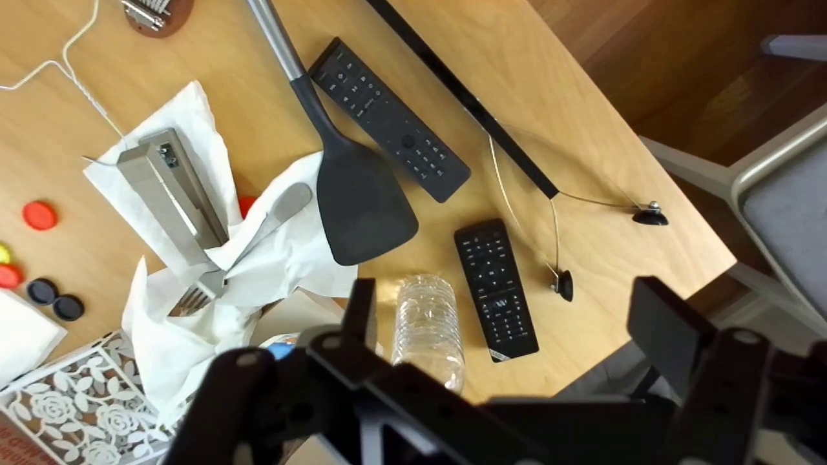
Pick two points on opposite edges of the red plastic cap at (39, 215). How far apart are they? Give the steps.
Real span ≈ 3.2 cm
Edges: (32, 201), (46, 229)
Apparent span = √((46 − 32)² + (229 − 201)²) = 31 px
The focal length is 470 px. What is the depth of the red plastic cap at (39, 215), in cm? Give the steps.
Depth = focal length × real span / apparent span = 470 × 3.2 / 31 = 48.5 cm
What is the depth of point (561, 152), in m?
0.48
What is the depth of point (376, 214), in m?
0.47
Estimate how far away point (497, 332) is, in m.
0.52
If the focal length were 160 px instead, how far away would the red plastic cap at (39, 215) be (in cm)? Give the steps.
Depth = focal length × real span / apparent span = 160 × 3.2 / 31 = 16.5 cm
